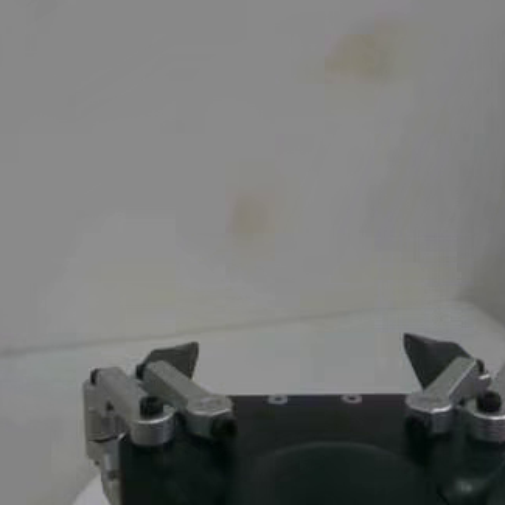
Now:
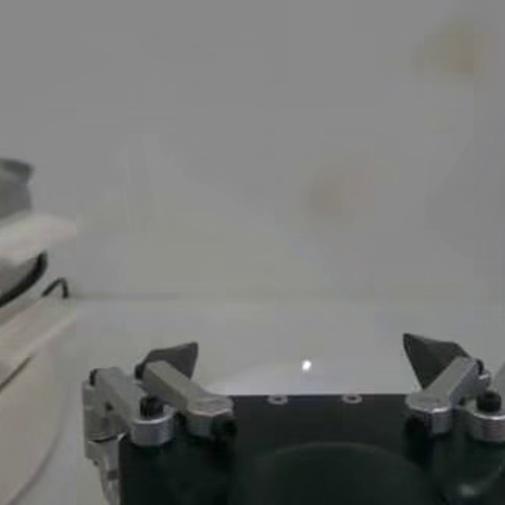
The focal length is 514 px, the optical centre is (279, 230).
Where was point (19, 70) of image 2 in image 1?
out of view
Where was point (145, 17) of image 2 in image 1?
[30, 42]
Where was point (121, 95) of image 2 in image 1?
[12, 128]
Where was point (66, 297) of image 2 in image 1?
out of view
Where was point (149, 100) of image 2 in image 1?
[44, 131]
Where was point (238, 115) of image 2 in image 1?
[144, 139]
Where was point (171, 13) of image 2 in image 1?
[59, 35]
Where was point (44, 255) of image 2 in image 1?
out of view
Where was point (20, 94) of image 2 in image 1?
out of view
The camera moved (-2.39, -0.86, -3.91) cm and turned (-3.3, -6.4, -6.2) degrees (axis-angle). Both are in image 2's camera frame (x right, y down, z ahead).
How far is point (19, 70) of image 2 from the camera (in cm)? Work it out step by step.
Same point in image 1: out of view, so can't triangulate
Estimated depth: about 61.1 cm
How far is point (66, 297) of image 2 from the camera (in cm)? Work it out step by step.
Same point in image 1: out of view, so can't triangulate
Estimated depth: about 69.3 cm
